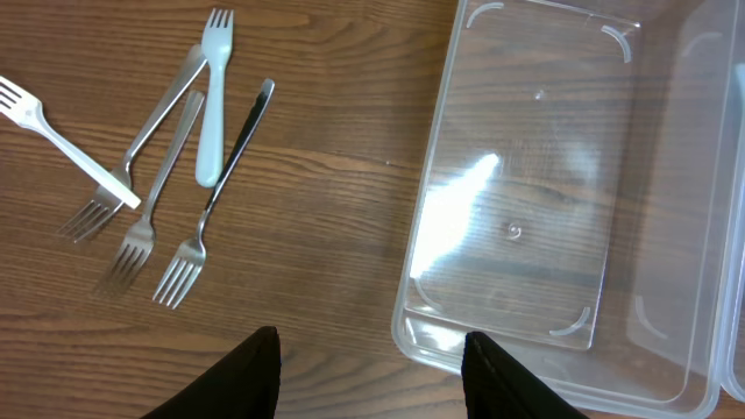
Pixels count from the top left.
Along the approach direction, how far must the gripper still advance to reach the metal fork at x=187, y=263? 18.5 cm
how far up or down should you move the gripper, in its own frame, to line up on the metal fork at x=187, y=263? 10.1 cm down
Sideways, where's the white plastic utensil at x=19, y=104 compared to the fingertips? 29.7 cm left
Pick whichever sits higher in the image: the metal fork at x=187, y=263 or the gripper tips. the metal fork at x=187, y=263
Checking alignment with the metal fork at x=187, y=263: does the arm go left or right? left
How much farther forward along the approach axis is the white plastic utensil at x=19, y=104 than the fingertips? 24.9 cm
